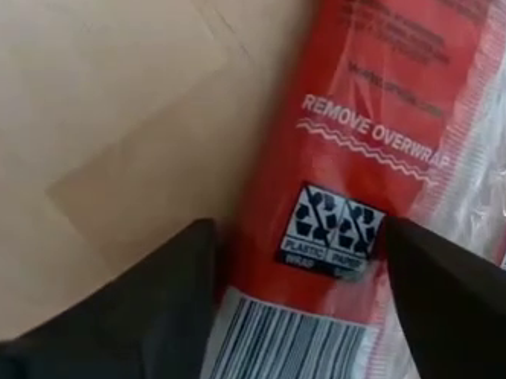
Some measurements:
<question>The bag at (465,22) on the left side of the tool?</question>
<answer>No</answer>
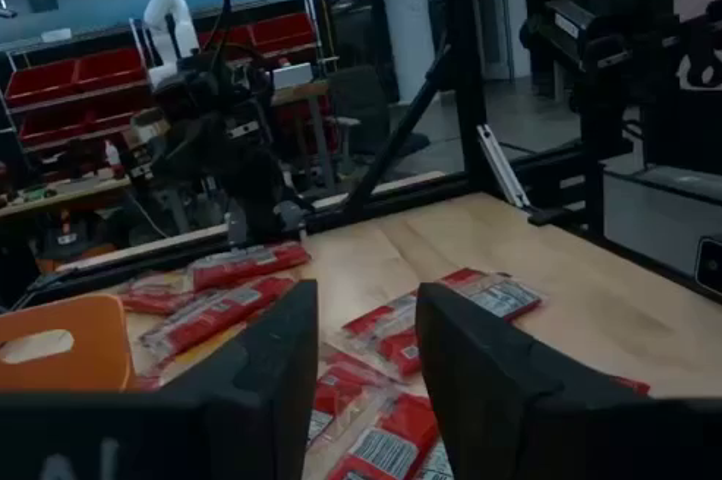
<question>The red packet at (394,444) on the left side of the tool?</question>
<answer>No</answer>
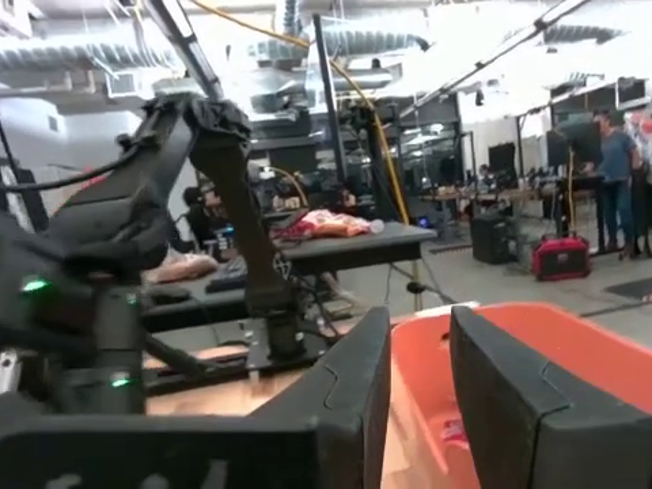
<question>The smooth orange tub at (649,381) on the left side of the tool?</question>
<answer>No</answer>
